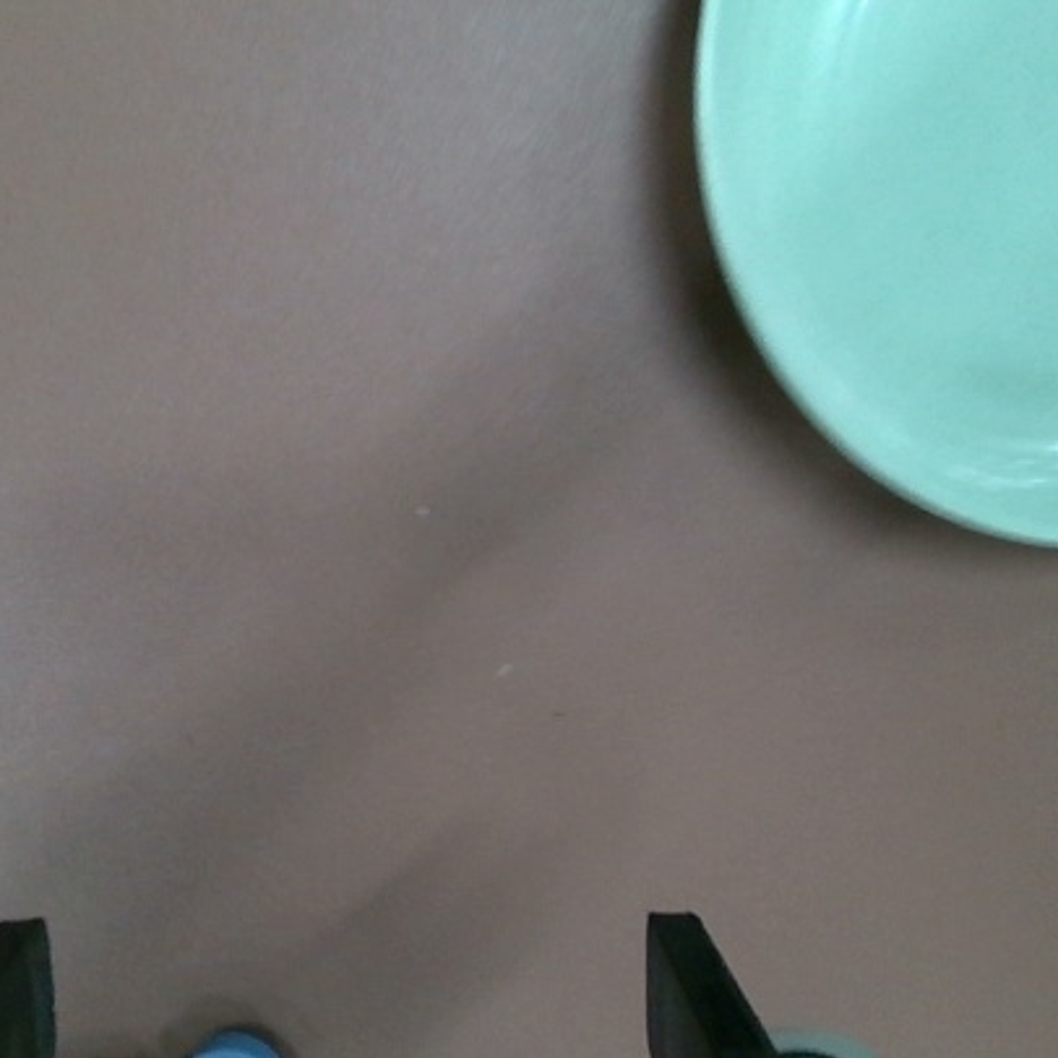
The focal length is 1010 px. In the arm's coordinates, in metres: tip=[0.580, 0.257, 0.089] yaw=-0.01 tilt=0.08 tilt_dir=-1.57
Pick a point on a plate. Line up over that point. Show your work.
Plate: at (983, 228)
Spot straight below the gripper: (368, 730)
Error right in the picture ~ 0.144 m
Error up in the picture ~ 0.121 m
Picture right, in the arm's axes = (cos(yaw), sin(yaw)) = (cos(-0.01), sin(-0.01)) = (1.000, -0.010)
Picture up, in the arm's axes = (-sin(yaw), cos(yaw)) = (0.010, 1.000)
Move = error right * picture right + error up * picture up = 0.144 * (1.000, -0.010) + 0.121 * (0.010, 1.000) = (0.145, 0.120) m
Goal = tip + move = (0.580, 0.257) + (0.145, 0.120) = (0.725, 0.377) m
Length of the move = sqrt(0.145**2 + 0.120**2) = 0.188 m
Lined up before the move (within 0.02 m)? 0.188 >= 0.02, so no
